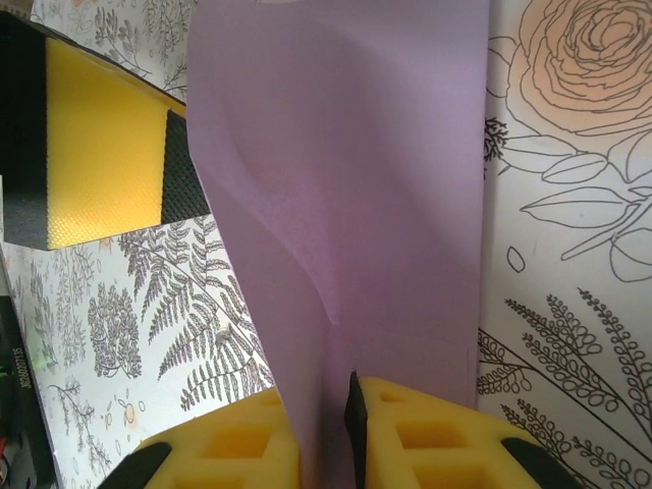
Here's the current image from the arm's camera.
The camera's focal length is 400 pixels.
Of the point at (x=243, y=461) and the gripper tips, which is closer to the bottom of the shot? The point at (x=243, y=461).
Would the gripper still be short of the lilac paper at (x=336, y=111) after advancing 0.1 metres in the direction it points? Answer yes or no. No.
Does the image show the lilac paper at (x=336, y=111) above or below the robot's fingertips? Above.
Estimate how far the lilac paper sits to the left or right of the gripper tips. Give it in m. Right: 0.001 metres.
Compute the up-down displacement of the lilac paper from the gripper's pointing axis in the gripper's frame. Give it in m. Up: 0.059 metres.
